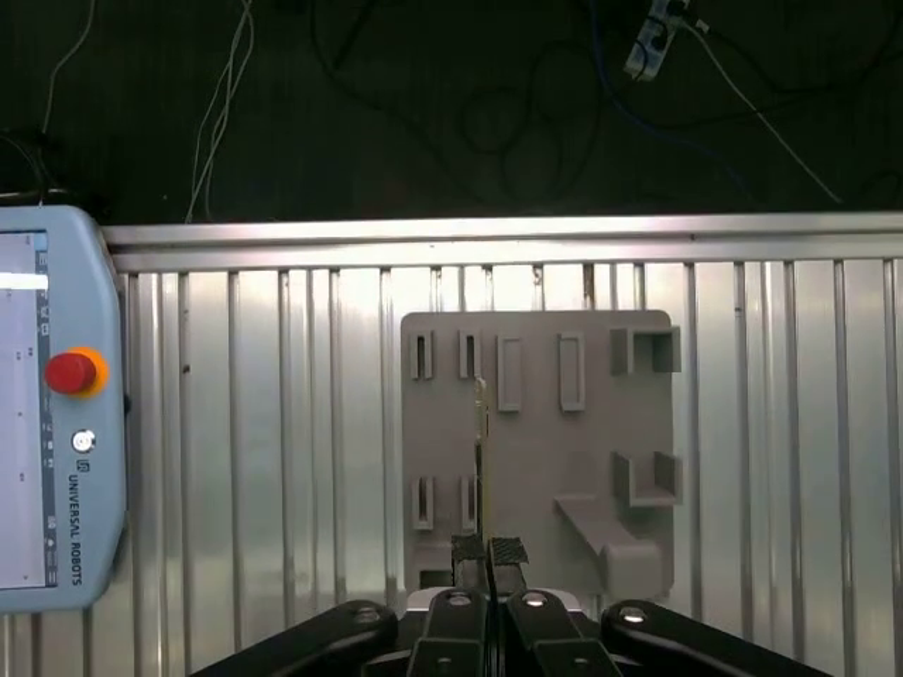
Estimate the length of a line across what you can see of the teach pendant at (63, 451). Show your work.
Physical size ~ 29.4 cm
Opposite edges: (63, 206), (63, 610)
Apparent size = 610 - 206 = 404 px
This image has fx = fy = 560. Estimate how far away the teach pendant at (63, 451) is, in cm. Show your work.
Depth = focal length * physical size / apparent size = 560 * 29.4 / 404 = 40.8 cm
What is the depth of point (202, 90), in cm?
128.0
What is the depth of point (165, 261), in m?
0.438
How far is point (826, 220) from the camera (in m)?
0.437
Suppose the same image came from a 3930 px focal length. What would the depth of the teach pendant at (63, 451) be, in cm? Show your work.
Depth = focal length * physical size / apparent size = 3930 * 29.4 / 404 = 286.0 cm
